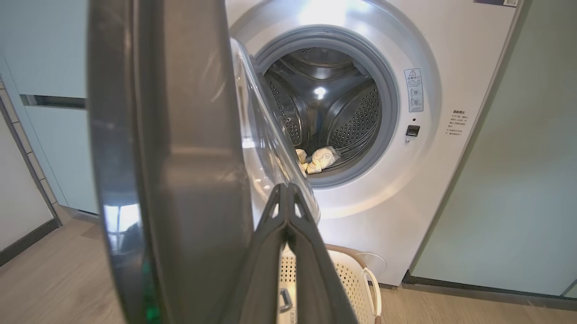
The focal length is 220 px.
(1) Where along the depth axis is the spot at pixel <84, 303>, counting from the camera?
Solution: 584 mm from the camera.
(2) Where along the depth axis is the spot at pixel <435, 150>, counting from the camera?
Solution: 421 mm from the camera.
(3) Where along the depth axis is the spot at pixel <382, 111>, counting from the camera?
Solution: 427 mm from the camera.
(4) Where along the depth axis is the spot at pixel <90, 269>, counting from the camera?
Solution: 681 mm from the camera.
(5) Where along the depth axis is the spot at pixel <326, 218>, counting from the camera?
Solution: 557 mm from the camera.
